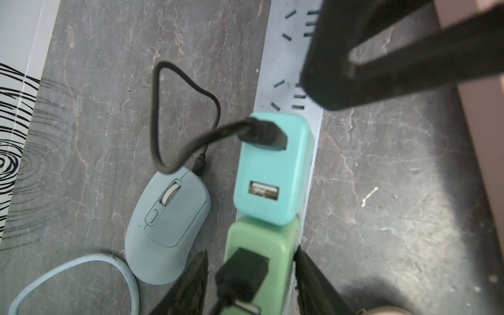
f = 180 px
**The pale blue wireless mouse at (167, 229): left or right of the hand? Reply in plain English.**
The pale blue wireless mouse at (167, 229) is positioned to the gripper's left.

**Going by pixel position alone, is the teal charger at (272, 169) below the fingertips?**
No.

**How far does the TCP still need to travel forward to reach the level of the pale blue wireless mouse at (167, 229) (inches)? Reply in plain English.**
The pale blue wireless mouse at (167, 229) lies ahead of the gripper tips, along the gripper axis, by 1.4in.

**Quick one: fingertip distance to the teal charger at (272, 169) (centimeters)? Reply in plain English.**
The distance separating the teal charger at (272, 169) from the fingertips is 5.4cm.

